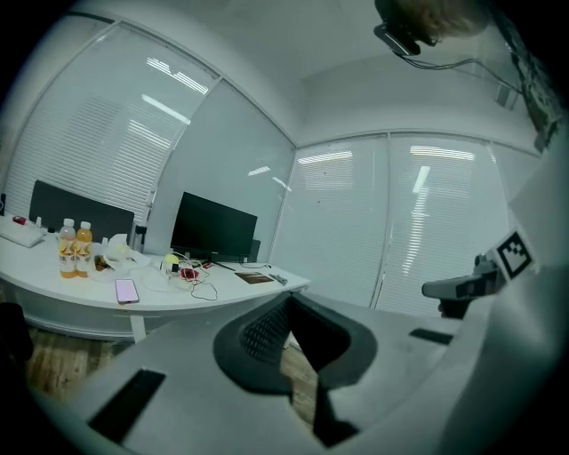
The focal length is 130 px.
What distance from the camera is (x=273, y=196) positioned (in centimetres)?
151.1

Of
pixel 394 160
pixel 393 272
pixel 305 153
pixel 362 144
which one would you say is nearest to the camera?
pixel 393 272

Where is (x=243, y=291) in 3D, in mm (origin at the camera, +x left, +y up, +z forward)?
(231, -354, 681)

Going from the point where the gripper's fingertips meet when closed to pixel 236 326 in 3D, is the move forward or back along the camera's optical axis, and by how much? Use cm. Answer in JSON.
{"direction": "back", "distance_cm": 5.4}

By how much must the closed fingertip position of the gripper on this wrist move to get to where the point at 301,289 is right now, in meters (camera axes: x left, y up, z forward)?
(-0.143, -0.509, 1.050)

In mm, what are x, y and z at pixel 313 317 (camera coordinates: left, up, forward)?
(-18, -58, 76)

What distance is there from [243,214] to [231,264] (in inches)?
17.79

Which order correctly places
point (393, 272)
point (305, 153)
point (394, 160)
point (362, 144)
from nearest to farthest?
point (393, 272) → point (394, 160) → point (362, 144) → point (305, 153)

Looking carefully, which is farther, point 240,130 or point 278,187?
point 278,187

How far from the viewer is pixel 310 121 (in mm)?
1662

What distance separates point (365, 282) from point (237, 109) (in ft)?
6.318

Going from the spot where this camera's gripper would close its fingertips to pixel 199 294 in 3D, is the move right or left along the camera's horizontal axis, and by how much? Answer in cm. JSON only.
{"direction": "left", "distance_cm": 39.3}

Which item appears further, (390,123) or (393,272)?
(390,123)

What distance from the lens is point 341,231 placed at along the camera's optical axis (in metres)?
1.163

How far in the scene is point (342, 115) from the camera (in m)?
1.369

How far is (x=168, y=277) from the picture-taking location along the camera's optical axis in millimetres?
518

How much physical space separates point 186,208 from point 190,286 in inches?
19.50

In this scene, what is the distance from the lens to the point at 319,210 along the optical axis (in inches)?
52.51

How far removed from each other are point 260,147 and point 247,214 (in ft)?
2.506

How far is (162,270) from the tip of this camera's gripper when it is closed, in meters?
0.714

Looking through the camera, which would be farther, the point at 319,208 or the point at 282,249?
the point at 282,249

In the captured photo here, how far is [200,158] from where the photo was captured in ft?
2.879

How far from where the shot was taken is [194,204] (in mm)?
786

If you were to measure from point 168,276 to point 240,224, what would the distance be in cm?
64.3

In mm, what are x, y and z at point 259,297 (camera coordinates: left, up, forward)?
(150, -401, 717)

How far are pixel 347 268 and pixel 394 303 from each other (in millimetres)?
479

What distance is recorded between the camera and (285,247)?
149.3 centimetres
